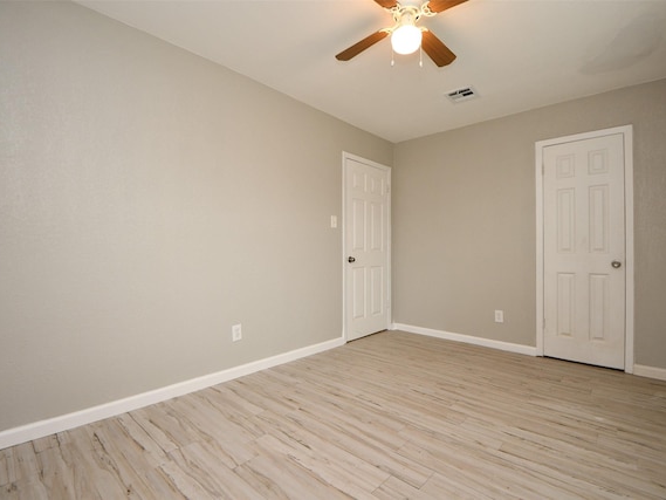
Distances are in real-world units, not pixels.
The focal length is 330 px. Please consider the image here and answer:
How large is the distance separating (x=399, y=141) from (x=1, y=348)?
167 inches

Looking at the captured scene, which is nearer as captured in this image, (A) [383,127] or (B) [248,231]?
(B) [248,231]

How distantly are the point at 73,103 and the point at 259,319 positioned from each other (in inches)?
78.3

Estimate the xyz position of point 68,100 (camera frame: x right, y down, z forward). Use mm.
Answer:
(-1567, -888, 1956)

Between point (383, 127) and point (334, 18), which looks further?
point (383, 127)

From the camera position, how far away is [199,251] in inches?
99.7

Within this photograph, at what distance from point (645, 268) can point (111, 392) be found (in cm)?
422

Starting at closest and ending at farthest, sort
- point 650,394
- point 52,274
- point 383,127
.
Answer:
point 52,274 → point 650,394 → point 383,127

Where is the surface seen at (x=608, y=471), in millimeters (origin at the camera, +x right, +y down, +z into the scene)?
(1332, 1071, 1594)

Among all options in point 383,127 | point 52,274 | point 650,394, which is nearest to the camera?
point 52,274

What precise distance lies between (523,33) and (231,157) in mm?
2301

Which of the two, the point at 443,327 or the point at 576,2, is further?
the point at 443,327

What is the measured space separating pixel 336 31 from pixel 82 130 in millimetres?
1729

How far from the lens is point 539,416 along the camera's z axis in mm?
2129

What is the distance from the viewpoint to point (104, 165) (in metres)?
2.08

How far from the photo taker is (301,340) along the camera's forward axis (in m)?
3.31

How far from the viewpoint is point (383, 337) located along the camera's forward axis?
404 cm

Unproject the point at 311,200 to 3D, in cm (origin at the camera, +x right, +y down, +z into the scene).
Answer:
(-22, -51, 342)

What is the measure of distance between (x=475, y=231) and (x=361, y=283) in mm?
1464

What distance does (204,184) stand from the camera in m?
2.56

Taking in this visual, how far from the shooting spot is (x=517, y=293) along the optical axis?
350 centimetres

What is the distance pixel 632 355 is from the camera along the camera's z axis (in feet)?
9.42

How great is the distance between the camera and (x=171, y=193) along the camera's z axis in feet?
7.81
